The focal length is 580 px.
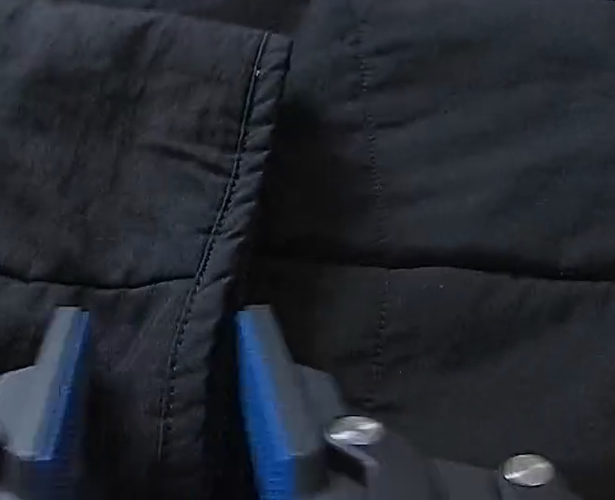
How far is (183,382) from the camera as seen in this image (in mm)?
105

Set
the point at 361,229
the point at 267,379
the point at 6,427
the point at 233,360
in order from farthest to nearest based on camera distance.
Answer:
the point at 361,229
the point at 233,360
the point at 267,379
the point at 6,427

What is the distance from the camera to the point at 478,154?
0.533 ft

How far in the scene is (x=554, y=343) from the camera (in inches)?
5.35

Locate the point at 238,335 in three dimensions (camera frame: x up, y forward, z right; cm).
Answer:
(-1.6, 10.7, -1.3)

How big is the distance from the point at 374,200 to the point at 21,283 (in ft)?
0.301

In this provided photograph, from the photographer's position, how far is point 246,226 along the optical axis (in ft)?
0.412

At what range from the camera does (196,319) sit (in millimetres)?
113

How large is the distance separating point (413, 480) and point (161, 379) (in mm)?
54

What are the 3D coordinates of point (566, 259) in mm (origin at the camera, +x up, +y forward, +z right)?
(-5, 144, 70)

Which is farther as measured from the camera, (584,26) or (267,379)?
(584,26)

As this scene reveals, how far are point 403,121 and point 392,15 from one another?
0.150 feet

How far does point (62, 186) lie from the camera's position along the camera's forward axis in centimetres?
12.9

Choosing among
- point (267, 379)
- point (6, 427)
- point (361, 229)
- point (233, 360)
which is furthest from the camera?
point (361, 229)

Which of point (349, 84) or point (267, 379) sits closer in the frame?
point (267, 379)

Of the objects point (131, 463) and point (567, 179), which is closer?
point (131, 463)

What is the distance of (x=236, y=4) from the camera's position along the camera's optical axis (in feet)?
0.621

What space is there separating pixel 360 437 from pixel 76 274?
0.239ft

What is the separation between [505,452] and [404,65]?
0.387 feet

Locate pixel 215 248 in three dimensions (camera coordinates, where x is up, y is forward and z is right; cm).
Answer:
(0.0, 12.3, -2.0)

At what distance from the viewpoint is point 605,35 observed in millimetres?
185

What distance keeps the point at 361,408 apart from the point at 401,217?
0.051m

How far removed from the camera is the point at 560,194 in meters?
0.154
